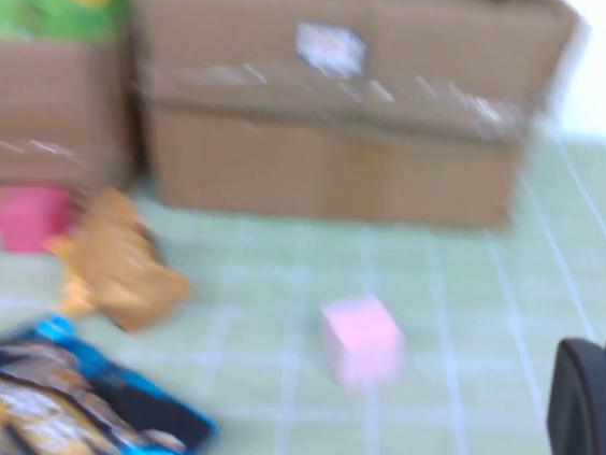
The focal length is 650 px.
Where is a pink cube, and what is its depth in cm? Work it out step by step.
Position in the image: (362, 340)
Endpoints: (326, 351), (399, 329)
Span in pixels = sqrt((399 - 326)**2 + (351 - 329)**2) = 76 px
Physical span ~ 4.6 cm
Depth = focal length * physical span / span in pixels = 650 * 4.6 / 76 = 39.3 cm
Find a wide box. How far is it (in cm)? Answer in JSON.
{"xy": [344, 154], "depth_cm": 48.8}
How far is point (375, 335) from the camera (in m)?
0.37
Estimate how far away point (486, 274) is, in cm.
48.7
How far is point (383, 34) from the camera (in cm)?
43.3
